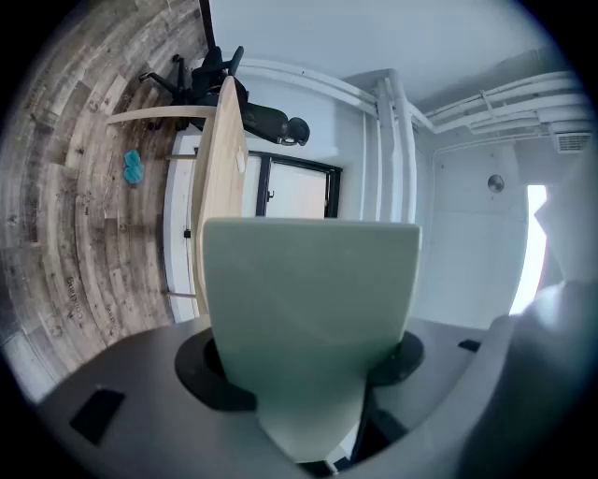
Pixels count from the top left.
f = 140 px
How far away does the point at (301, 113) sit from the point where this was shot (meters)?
About 1.151 m.

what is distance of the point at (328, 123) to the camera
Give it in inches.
About 48.5 in.

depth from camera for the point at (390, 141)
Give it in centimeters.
About 105.8 cm.

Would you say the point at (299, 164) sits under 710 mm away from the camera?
Nope.

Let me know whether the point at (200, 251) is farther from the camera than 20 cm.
Yep.

